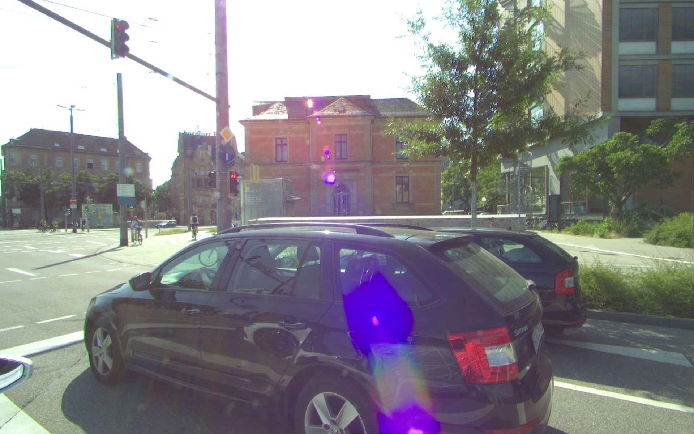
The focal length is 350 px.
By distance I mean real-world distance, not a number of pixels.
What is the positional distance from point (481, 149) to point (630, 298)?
362 cm

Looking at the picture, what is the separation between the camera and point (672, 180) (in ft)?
62.5

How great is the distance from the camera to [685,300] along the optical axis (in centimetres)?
539

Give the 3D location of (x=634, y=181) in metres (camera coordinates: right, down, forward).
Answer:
(15.75, -2.24, 19.49)

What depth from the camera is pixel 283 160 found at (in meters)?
36.8

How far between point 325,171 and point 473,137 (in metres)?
28.4

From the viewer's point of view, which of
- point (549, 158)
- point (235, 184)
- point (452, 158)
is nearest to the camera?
point (452, 158)

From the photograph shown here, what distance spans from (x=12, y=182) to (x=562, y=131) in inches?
3260

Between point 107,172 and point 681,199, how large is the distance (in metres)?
94.5

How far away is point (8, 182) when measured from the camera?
6115cm

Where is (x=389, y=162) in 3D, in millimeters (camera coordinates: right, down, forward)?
(4188, -5941, 35721)

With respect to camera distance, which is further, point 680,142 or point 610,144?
point 610,144

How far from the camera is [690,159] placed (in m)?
21.7

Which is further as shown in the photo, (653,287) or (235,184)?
(235,184)

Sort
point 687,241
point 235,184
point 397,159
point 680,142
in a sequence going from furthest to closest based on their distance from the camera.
point 397,159
point 680,142
point 687,241
point 235,184

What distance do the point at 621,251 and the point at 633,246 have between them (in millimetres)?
2617

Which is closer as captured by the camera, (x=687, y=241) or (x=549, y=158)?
(x=687, y=241)

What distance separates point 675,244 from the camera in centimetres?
1499

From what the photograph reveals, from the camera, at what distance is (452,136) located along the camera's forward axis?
6.85 metres

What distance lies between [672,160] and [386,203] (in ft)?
71.5

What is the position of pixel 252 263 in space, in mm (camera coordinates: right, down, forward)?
(-768, 304, 2854)

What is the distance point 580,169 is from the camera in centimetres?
2278

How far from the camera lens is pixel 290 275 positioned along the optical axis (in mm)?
4179
